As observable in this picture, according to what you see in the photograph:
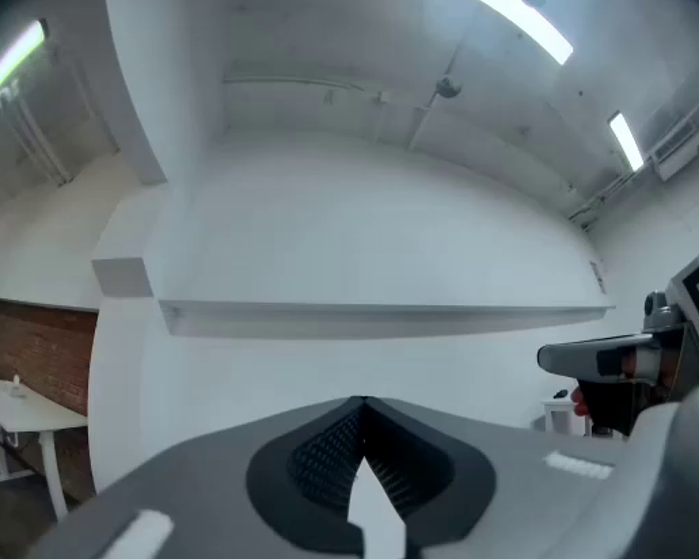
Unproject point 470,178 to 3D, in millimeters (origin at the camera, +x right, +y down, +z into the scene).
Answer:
(1146, -998, 1697)

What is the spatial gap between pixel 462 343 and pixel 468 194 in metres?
1.274

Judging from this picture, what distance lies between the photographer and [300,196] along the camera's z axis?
1.178m

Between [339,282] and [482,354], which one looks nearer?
[339,282]

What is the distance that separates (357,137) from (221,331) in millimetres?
1814

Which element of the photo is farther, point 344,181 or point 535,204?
point 535,204

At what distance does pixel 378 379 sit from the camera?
941 mm

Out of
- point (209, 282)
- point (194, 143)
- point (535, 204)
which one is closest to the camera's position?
point (209, 282)

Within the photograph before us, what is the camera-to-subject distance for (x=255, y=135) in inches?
56.43

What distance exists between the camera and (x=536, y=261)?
4.542 ft

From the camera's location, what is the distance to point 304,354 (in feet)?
3.082

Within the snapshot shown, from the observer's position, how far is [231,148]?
4.298 feet

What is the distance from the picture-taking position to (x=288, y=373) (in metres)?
0.887

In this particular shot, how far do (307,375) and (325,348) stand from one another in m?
0.156

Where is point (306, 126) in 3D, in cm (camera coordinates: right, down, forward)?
(-38.5, -132.6, 155.6)

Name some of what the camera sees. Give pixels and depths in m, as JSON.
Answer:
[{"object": "wall", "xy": [375, 248], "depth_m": 1.091}]

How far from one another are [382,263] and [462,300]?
0.500m

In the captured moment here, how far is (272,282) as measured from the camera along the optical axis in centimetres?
90.5
